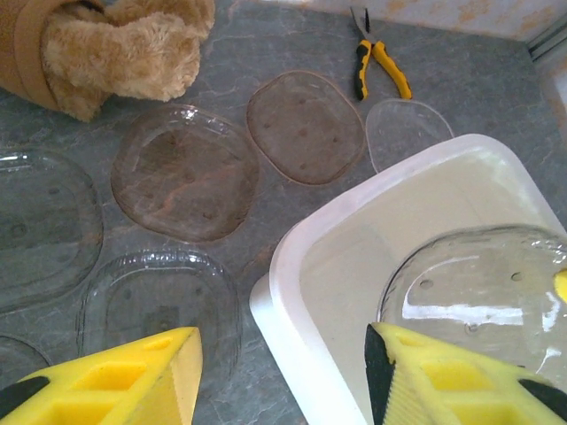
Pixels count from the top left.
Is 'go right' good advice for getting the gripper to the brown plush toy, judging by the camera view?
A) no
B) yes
A

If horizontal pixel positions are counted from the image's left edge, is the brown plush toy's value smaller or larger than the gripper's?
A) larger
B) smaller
B

